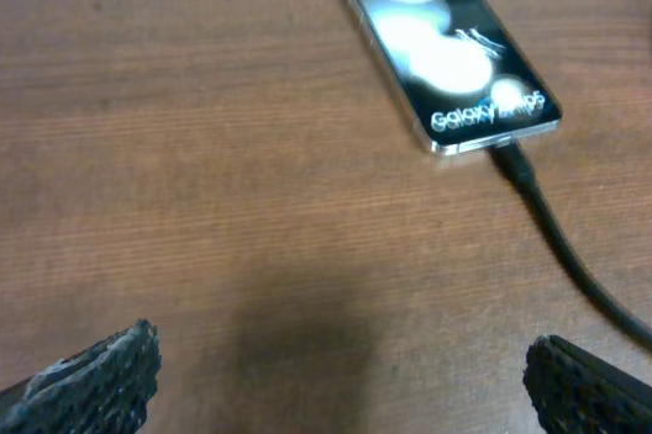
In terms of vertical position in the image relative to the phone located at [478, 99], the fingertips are further down.
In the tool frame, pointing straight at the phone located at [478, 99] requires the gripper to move up.
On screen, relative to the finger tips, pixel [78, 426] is lower.
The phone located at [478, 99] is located 136 millimeters from the end effector's fingertips.
